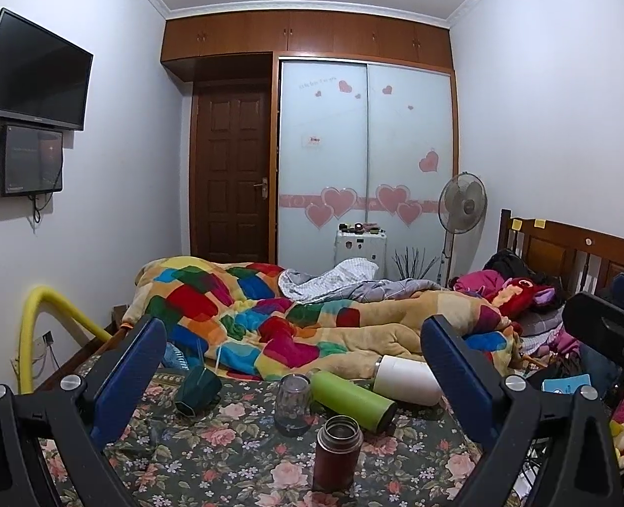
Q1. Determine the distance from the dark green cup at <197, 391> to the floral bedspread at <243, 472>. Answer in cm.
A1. 17.6

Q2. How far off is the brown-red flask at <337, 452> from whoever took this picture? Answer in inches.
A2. 12.8

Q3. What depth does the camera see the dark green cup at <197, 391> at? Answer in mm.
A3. 490

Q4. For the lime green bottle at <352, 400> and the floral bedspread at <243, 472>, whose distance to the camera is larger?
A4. lime green bottle

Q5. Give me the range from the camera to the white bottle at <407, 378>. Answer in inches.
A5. 20.4

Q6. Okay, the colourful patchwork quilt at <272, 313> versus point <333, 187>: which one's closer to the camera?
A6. colourful patchwork quilt at <272, 313>

